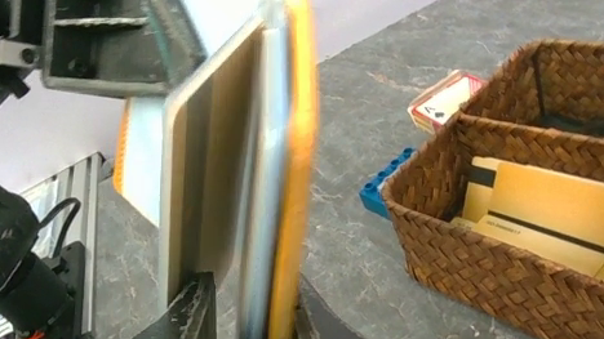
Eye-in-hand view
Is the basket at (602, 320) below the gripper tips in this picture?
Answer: Yes.
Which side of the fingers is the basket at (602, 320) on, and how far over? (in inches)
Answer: Right 6.8 inches.
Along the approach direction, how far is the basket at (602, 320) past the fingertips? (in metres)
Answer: 0.052 metres.
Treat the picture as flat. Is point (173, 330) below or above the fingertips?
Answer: Below.
